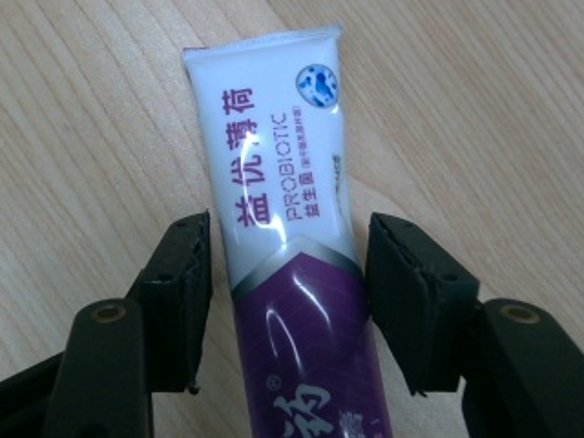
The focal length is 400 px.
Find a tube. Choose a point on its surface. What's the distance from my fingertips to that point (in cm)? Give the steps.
Where the fingertips would meet: at (288, 241), depth: about 11.2 cm
Tube: at (281, 183), depth: about 9.8 cm
Forward = object depth - fingertip depth = 9.8 - 11.2 = -1.4 cm
Right of the fingertips: about -0.3 cm
Down from the fingertips: about -1.5 cm
Distance = sqrt(forward^2 + right^2 + down^2) = sqrt((-1.4)^2 + (-0.3)^2 + (-1.5)^2) = 2.1 cm
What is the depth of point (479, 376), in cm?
6.4
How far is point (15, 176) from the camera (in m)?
0.115
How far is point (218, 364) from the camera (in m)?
0.110
